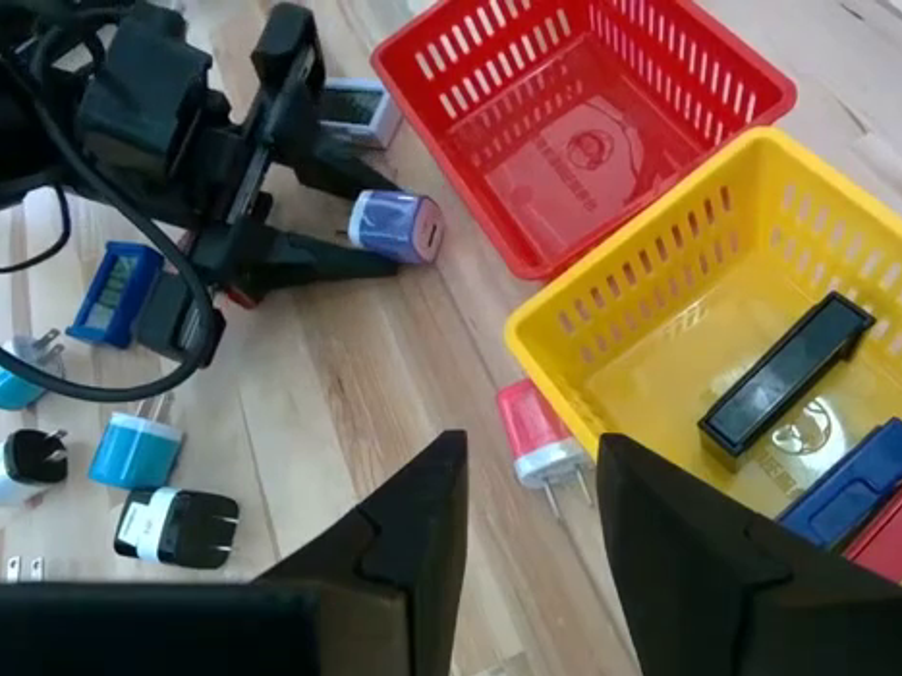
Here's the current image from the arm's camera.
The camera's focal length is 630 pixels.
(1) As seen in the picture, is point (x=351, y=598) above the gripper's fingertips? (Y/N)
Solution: N
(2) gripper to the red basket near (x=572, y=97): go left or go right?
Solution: right
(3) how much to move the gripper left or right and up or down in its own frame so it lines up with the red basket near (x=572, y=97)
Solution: right 3.7 cm, up 6.5 cm
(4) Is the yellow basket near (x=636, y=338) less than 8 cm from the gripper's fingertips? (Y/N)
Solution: N
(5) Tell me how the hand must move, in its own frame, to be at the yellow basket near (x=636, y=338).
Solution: right 5.3 cm, down 2.8 cm, forward 14.2 cm
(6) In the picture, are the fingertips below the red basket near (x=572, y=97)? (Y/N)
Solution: Y
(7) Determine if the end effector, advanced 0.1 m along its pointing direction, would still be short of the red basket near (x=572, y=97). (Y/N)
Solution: Y
